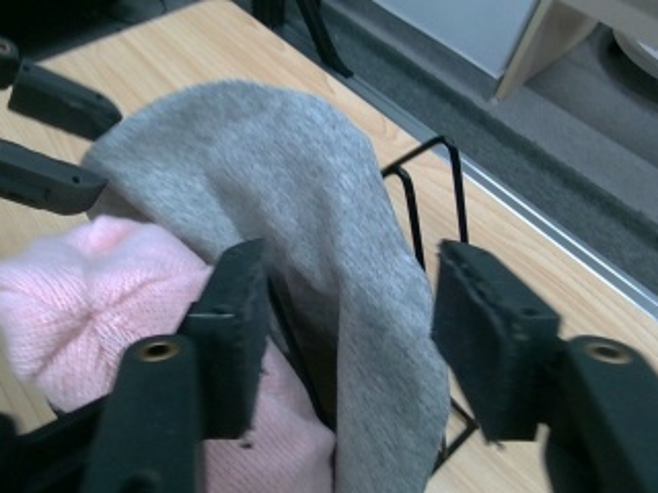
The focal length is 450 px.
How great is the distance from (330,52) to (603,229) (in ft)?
2.996

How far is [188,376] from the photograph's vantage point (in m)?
0.060

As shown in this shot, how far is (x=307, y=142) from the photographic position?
144mm

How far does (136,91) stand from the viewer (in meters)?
0.426

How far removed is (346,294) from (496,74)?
1414mm

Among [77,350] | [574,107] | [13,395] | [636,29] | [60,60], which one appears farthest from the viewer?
[574,107]

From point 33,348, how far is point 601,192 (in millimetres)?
1385

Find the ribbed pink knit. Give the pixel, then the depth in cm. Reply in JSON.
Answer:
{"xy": [95, 298], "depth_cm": 10.5}

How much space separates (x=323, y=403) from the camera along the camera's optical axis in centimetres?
17.2

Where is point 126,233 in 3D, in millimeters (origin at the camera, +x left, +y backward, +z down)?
(64, -139, -4)

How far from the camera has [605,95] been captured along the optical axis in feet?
4.746

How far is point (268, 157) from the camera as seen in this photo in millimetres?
161

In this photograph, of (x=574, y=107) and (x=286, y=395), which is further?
(x=574, y=107)

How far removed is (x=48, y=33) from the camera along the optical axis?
130.4 cm

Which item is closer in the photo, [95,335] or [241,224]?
[95,335]

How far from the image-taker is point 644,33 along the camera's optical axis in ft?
3.433

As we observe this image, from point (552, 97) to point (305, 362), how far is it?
1521mm

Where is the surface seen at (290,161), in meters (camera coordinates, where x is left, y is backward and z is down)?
(0.013, -0.150, -0.029)

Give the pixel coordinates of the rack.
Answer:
(461, 187)
